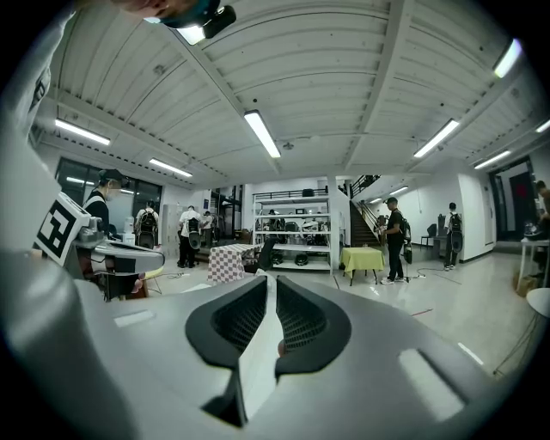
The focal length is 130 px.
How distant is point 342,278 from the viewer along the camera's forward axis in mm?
2548

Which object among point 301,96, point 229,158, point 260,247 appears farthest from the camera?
point 229,158

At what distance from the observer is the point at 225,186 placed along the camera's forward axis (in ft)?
15.12

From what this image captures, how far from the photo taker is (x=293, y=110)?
1724mm

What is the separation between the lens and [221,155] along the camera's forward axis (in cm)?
302.1

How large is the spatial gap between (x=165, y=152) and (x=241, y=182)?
2533mm

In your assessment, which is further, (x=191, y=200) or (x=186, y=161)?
(x=191, y=200)

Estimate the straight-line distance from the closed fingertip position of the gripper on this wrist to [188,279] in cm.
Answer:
321.9

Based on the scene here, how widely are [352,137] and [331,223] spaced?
6.946ft

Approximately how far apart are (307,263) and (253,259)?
5.429 ft

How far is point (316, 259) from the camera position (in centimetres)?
347.8

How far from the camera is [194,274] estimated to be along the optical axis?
105.70 inches

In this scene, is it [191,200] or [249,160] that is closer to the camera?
[249,160]

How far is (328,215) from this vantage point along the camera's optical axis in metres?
3.19

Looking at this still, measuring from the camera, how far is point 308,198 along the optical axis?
3.13 meters

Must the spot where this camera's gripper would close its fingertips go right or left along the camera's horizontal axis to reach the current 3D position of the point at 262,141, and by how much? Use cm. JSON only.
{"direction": "left", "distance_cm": 17.9}

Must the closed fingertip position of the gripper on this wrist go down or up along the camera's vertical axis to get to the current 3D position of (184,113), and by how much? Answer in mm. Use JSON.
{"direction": "up", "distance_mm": 1735}

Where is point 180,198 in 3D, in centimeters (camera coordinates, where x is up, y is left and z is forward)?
(65.4, 369.9, 446.6)

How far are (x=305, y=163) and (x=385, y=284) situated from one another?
138.88 inches

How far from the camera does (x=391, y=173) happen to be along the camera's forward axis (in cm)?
300.6

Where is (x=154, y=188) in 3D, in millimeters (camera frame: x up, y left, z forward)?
(952, 4368, 3709)

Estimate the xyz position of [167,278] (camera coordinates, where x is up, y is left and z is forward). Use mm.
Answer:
(-1396, 2309, 2175)

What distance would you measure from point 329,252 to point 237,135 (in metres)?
3.46

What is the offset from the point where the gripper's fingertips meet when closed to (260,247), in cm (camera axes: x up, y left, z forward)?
(-65.9, 26.8, 260.6)

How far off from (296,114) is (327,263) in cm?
347.3

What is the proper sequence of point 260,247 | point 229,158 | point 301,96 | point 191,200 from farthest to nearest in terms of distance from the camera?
point 191,200, point 229,158, point 260,247, point 301,96

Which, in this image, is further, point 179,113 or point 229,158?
point 229,158
